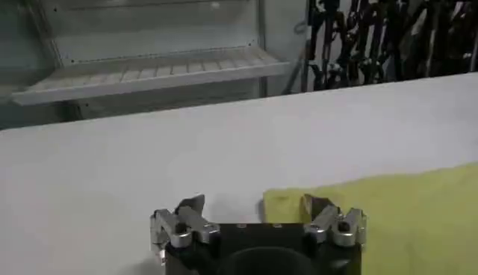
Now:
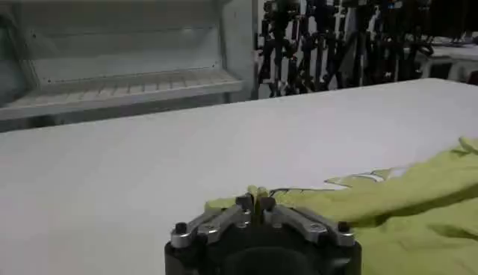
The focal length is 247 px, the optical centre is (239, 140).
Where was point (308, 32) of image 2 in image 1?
[368, 2]
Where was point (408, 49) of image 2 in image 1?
out of view
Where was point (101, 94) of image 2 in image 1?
[126, 77]
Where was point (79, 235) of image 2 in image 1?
out of view
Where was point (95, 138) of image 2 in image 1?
[111, 144]
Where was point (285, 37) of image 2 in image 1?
[339, 9]
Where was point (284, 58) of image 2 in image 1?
[336, 36]
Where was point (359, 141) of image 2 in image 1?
out of view
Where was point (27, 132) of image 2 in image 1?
[29, 130]
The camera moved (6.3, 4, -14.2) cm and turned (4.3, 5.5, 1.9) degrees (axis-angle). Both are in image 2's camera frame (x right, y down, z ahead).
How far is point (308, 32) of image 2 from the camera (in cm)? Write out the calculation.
Same point in image 1: (368, 2)
Lens distortion: small
Without the rotation = (368, 2) rotated by (-4.3, -5.5, -1.9) degrees = (331, 27)
Shift in x = 331 - 308 = 23 px
Pixels from centre = 331 - 239 = 92 px
Depth = (focal length * move right - pixels from centre * move ahead) / shift = (247 * 6.3 - 92 * (-14.2)) / 23 = (1556.1 - (-1306.4)) / 23 = 2862.5 / 23 = 124.5 cm
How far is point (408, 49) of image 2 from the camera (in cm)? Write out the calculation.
Same point in image 1: out of view, so can't triangulate
Estimated depth: about 140.4 cm
